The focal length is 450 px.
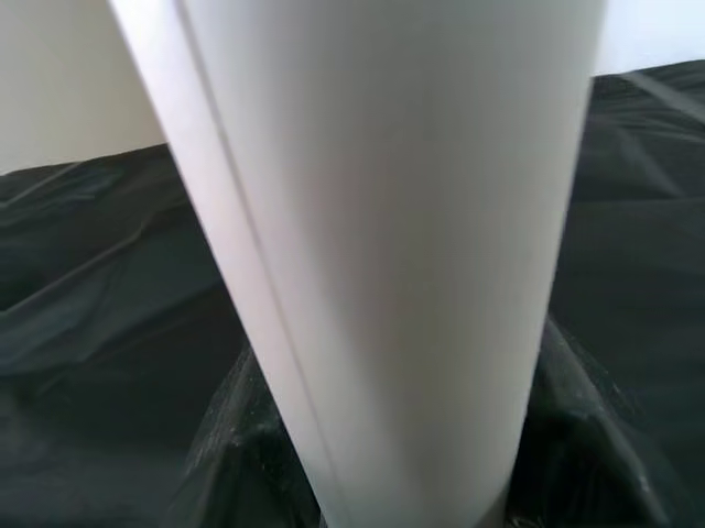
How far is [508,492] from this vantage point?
0.209 ft

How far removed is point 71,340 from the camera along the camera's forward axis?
245 millimetres

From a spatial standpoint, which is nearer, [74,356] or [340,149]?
[340,149]

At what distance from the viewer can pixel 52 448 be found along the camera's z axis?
17.9 centimetres

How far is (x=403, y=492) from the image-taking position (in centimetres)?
5.8

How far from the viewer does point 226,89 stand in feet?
0.13

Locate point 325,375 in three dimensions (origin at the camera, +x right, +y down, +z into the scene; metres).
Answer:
(-0.003, 0.015, 0.057)

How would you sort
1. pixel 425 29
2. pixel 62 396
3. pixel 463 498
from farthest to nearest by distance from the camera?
pixel 62 396, pixel 463 498, pixel 425 29

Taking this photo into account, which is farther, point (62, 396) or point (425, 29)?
point (62, 396)

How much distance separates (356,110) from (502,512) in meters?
0.06

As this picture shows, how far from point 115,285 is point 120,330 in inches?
2.24

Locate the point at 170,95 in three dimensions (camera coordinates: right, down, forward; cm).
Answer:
(-1.8, -1.6, 4.3)

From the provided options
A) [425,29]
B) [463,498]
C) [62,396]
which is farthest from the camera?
[62,396]

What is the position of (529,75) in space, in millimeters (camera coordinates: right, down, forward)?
(17, -17, 42)

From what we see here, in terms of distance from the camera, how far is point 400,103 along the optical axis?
0.129 feet

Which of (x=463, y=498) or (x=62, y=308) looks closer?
(x=463, y=498)

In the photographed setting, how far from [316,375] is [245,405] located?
13 millimetres

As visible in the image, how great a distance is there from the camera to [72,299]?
284 mm

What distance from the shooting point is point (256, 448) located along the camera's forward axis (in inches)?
2.30

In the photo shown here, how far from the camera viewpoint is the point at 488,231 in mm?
48

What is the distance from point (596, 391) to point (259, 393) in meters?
0.05
